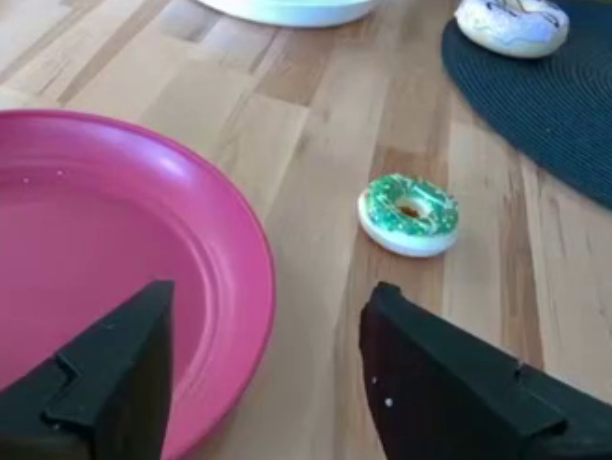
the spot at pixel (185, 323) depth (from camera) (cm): 24.0
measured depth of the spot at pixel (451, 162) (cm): 37.0
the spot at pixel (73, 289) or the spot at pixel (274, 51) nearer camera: spot at pixel (73, 289)
